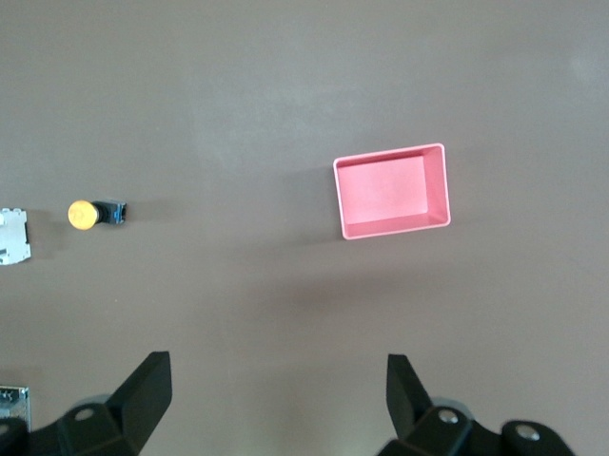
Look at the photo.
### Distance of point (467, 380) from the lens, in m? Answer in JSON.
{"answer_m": 0.598}

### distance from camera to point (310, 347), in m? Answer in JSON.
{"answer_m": 0.595}

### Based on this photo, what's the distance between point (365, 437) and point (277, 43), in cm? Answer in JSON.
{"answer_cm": 64.2}

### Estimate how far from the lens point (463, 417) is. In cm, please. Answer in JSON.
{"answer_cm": 10.4}

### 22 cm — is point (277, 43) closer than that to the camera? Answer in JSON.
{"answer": false}

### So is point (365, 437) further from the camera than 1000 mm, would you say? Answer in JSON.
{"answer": false}

